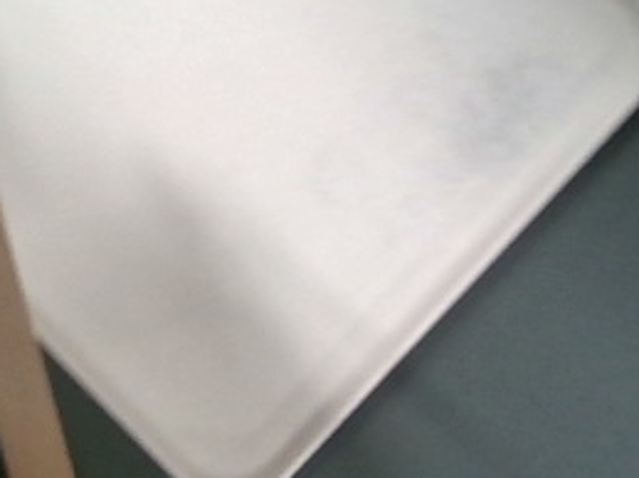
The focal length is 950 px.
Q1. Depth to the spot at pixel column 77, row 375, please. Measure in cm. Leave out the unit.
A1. 40.8

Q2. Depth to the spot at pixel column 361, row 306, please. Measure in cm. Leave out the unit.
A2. 38.9

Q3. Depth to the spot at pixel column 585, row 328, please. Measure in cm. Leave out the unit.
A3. 37.4

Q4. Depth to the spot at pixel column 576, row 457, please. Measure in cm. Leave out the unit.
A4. 37.4

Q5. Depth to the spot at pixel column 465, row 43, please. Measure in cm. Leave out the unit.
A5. 38.4

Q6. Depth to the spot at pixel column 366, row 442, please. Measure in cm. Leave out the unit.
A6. 38.7

